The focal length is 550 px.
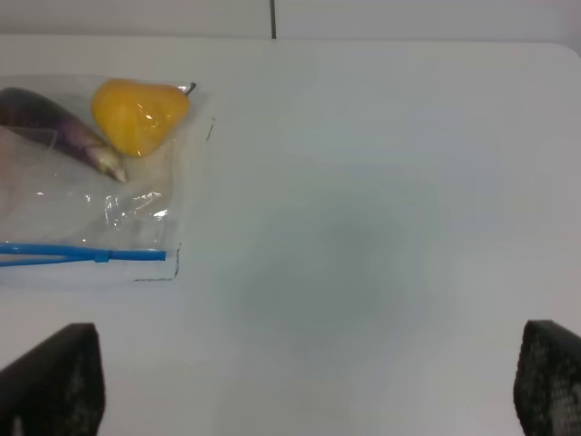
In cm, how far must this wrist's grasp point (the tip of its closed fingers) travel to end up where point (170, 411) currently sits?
30.1

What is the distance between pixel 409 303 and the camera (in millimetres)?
445

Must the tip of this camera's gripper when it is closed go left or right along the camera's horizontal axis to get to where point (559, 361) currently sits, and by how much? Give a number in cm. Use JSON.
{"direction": "right", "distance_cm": 5.0}

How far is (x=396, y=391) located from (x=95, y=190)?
0.325m

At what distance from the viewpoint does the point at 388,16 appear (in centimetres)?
67.4

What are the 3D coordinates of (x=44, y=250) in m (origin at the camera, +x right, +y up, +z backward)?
(-0.205, -0.026, -0.460)

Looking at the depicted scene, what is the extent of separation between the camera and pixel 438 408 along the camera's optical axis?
0.389 metres

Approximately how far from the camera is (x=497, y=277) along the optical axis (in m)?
0.461

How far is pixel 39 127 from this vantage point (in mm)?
539

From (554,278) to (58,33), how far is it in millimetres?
639

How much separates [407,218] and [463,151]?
0.112 meters

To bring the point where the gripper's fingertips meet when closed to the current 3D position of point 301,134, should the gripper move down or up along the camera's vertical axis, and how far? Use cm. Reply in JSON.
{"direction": "up", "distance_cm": 11.8}

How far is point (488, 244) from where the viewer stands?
0.484 meters

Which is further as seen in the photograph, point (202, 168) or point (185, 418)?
point (202, 168)

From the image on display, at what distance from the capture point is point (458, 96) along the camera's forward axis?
61.7cm

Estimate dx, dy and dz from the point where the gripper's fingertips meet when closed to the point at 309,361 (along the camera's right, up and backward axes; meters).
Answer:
(0.010, -0.077, -0.292)

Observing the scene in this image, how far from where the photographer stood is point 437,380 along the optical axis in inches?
15.85

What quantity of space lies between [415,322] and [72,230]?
1.004 ft

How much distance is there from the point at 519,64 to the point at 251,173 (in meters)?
0.354

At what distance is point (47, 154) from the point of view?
0.552 meters

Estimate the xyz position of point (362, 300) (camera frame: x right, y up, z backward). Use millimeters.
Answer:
(57, -66, -447)

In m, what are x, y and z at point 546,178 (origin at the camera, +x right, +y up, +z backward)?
(0.244, 0.039, -0.535)

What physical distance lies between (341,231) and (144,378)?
0.205m

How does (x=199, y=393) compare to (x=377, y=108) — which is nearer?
(x=199, y=393)

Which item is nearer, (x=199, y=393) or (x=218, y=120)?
(x=199, y=393)
